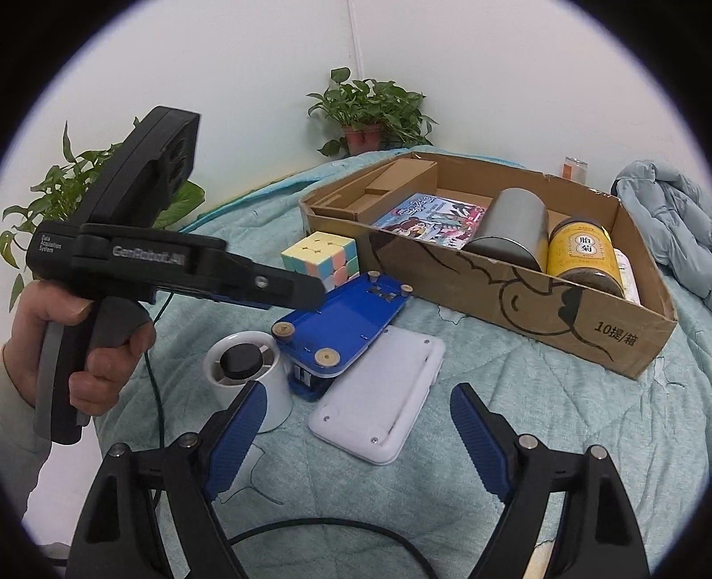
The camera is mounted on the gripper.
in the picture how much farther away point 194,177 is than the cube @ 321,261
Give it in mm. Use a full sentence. The range offset of point 194,177 beyond the cube @ 321,261 is 374 mm.
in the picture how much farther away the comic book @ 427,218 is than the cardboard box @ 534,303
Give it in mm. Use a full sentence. The range offset of the comic book @ 427,218 beyond the cardboard box @ 534,303 is 139 mm.
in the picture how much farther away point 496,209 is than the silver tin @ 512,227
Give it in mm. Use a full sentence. The range offset of point 496,209 beyond the silver tin @ 512,227 is 44 mm.
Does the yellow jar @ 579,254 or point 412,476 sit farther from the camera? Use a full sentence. Between the yellow jar @ 579,254 and point 412,476, the one lying at greater depth is the yellow jar @ 579,254.
